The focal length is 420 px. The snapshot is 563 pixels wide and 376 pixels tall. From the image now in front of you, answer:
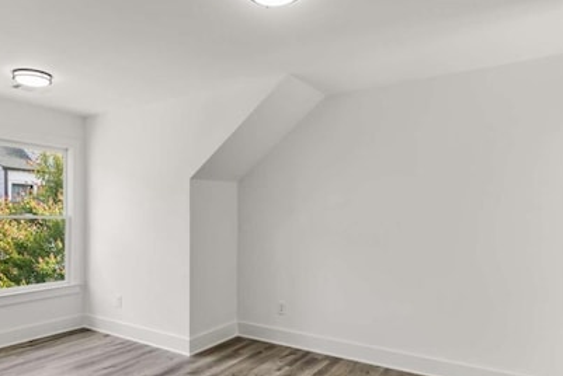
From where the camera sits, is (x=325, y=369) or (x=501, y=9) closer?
(x=501, y=9)

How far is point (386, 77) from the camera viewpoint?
3565 millimetres

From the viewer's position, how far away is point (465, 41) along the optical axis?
287 cm

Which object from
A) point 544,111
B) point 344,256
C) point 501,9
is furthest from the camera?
point 344,256

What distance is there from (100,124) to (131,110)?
508 mm

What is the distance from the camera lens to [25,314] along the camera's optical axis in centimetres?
405

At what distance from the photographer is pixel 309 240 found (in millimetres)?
4047

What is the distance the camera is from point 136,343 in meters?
4.07

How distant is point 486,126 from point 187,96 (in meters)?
2.59

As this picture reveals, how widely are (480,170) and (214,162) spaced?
7.33ft

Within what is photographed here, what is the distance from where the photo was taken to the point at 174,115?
13.5 feet

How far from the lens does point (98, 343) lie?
4.03 metres

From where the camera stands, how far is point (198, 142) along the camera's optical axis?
3.88 metres

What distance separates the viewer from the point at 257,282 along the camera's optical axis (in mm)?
4316

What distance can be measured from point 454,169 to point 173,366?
2.86m

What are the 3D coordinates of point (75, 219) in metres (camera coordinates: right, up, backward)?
(-2.35, -0.36, -4.60)

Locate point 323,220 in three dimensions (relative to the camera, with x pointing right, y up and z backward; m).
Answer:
(0.39, -0.32, -3.98)

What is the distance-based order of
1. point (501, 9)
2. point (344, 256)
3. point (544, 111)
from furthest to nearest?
point (344, 256), point (544, 111), point (501, 9)

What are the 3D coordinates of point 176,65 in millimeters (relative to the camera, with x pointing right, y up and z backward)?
(-809, 925, -3208)

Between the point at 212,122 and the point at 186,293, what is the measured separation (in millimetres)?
1625

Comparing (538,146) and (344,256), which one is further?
(344,256)

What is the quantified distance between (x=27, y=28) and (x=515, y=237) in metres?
3.60

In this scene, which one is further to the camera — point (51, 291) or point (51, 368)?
point (51, 291)
